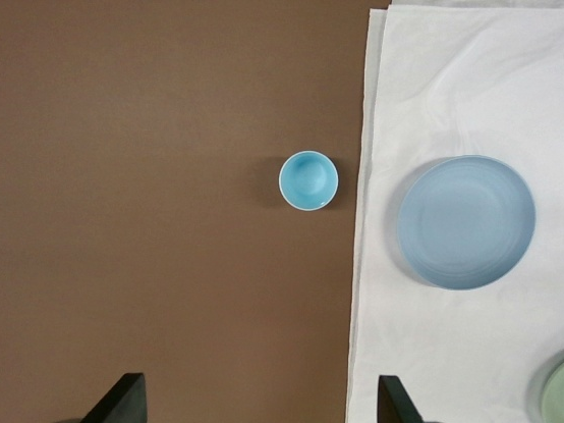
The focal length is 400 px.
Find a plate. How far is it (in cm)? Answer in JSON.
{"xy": [467, 214], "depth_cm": 57.8}
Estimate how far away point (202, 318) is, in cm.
63.7
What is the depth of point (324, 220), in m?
0.60
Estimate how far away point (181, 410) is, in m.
0.67
